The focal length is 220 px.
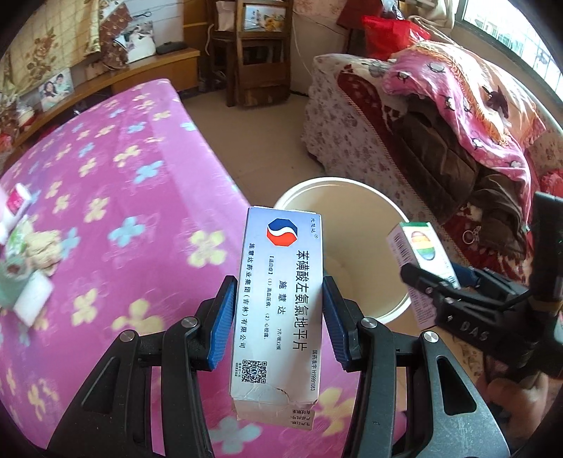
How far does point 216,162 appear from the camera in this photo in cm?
25.7

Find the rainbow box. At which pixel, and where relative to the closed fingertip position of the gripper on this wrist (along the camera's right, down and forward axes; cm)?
(422, 254), offset (12.9, -1.4, 3.2)

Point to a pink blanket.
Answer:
(457, 106)

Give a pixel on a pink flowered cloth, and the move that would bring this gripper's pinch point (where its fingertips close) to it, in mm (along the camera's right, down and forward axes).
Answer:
[123,183], offset (-200, -95, 93)

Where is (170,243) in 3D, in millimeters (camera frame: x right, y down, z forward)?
(-103, 12, 188)

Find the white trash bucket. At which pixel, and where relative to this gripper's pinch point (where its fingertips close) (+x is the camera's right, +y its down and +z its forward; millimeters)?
[387, 211], offset (206, -70, 243)

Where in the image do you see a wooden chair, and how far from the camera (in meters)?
(257, 53), 1.084 meters

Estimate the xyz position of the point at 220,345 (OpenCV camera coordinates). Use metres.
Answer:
(-0.024, 0.047, 0.078)

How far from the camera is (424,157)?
412 mm

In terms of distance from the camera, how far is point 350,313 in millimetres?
85

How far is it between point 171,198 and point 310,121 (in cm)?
78.2

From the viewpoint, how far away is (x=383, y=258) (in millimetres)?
411

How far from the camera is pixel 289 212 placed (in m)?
0.13

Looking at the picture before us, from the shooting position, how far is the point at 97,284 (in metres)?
0.15

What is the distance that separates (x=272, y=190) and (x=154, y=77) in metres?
1.00

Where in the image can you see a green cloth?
[14,275]

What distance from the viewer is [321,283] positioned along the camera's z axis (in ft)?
0.37

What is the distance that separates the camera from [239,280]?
0.11 m

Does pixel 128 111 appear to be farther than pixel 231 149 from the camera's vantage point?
No

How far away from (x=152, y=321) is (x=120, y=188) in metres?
0.18

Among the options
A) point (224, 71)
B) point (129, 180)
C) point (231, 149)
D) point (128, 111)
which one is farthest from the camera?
point (224, 71)

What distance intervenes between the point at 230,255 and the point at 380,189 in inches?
23.66

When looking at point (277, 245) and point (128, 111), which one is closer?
point (277, 245)
